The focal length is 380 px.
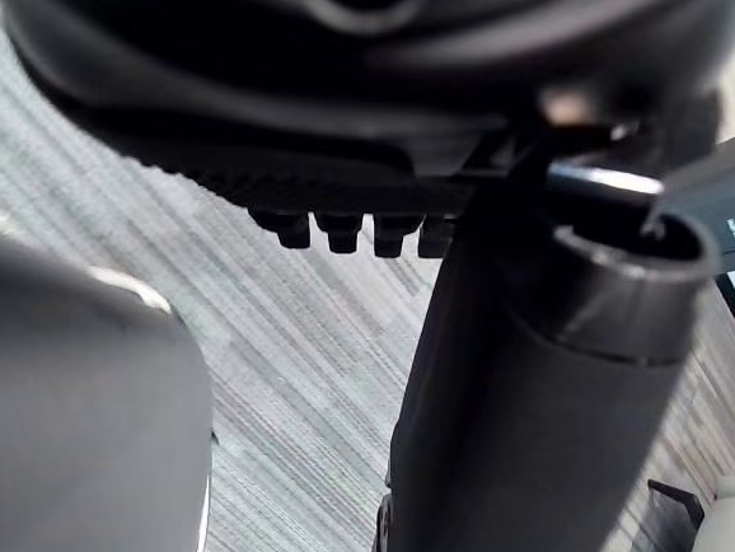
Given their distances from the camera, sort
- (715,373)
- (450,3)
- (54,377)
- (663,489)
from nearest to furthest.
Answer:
(450,3) → (54,377) → (663,489) → (715,373)

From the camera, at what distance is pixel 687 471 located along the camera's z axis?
1.042 meters

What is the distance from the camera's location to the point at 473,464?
0.148ft

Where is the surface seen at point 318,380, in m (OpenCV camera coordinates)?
(-0.080, 0.169, 0.600)

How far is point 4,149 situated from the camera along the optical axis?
46.4cm

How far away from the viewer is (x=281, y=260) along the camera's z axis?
60.3cm

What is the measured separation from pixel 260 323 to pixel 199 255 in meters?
0.129

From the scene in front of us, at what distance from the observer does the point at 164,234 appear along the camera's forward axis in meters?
0.527

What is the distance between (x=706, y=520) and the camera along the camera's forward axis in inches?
32.79

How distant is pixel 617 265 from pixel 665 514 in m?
1.357

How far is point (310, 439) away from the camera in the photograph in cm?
58.0

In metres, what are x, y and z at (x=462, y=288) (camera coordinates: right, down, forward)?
(0.012, 0.002, 0.047)

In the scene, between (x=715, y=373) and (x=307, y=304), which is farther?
(x=715, y=373)

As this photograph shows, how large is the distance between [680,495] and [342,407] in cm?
97.6

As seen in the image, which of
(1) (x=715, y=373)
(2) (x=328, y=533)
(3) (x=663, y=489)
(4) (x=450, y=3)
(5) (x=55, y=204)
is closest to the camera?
(4) (x=450, y=3)

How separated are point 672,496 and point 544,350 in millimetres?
1319

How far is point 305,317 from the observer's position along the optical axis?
607 millimetres

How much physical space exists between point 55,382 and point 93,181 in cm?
41.8

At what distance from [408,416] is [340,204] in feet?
0.117

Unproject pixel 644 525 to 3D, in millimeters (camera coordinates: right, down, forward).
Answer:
(706, 637, 904)

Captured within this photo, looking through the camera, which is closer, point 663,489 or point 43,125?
point 43,125

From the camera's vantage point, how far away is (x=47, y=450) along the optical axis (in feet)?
0.529

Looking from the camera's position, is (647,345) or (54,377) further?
(54,377)
